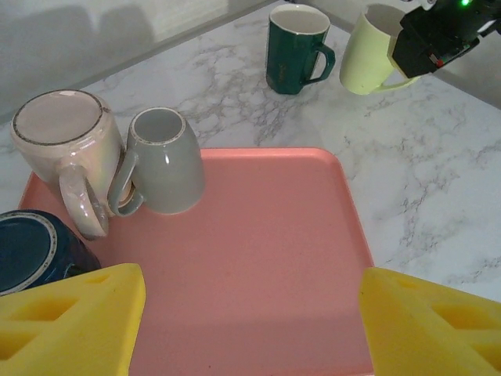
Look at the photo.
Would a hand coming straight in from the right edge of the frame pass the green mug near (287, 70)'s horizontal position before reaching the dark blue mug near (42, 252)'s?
yes
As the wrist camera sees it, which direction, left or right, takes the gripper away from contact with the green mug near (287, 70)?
left
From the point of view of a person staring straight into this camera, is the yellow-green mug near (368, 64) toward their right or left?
left
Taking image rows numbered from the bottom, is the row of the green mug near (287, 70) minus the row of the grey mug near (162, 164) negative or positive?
positive
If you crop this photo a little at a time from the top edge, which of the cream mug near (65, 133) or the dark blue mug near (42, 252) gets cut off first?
the cream mug
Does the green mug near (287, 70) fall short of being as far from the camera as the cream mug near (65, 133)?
no
